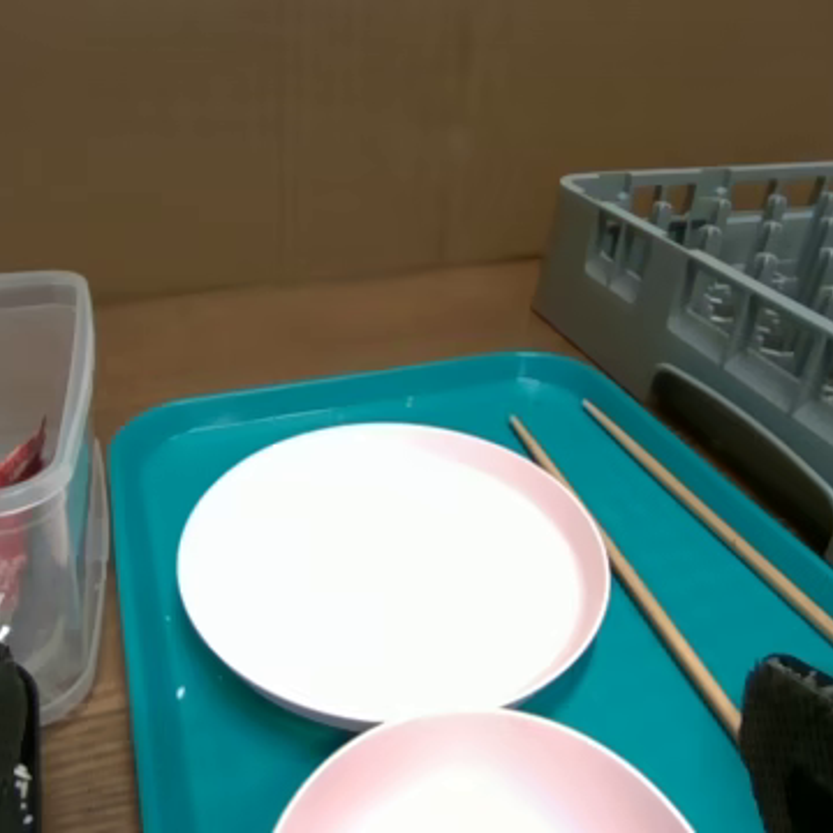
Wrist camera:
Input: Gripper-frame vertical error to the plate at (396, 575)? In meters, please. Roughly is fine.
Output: It's 0.14 m down in the gripper's frame.
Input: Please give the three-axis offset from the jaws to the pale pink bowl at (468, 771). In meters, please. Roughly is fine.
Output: 0.03 m to the right, 0.12 m down and 0.09 m forward.
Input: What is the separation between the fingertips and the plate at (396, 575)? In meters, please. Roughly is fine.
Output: Around 0.25 m to the plate at (396, 575).
